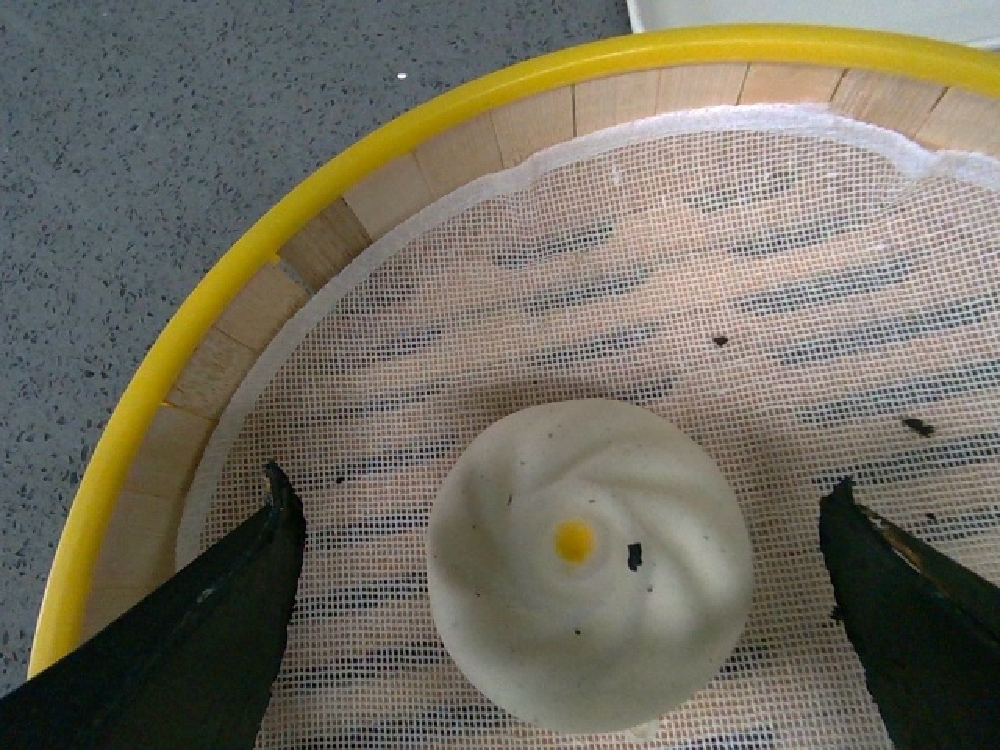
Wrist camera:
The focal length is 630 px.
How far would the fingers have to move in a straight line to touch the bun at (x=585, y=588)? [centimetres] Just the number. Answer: 1.3
